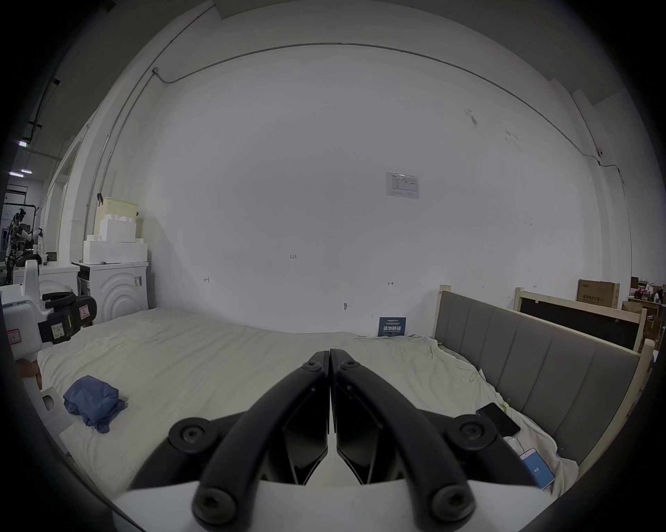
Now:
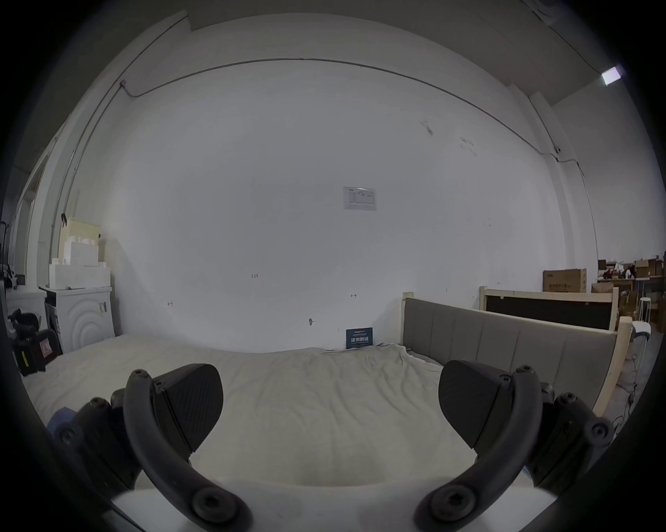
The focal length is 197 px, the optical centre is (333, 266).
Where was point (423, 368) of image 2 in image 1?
[453, 364]
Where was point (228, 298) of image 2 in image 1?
[264, 277]
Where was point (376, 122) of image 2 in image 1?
[419, 109]
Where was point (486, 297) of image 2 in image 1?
[521, 299]
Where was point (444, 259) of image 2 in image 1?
[483, 255]
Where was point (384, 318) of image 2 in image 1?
[418, 309]
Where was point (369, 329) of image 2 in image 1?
[403, 319]
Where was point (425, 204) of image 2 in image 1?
[468, 196]
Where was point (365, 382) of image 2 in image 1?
[393, 371]
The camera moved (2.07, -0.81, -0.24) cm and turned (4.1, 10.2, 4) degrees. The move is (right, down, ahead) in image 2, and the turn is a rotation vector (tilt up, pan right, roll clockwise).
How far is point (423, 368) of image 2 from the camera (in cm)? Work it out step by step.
Match in image 1: (453, 364)
Lens distortion: too large to triangulate
Depth by eye ≈ 75.7 cm
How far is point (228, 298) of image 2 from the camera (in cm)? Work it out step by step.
Match in image 1: (264, 277)
Lens distortion: too large to triangulate
Depth by eye ≈ 110.7 cm
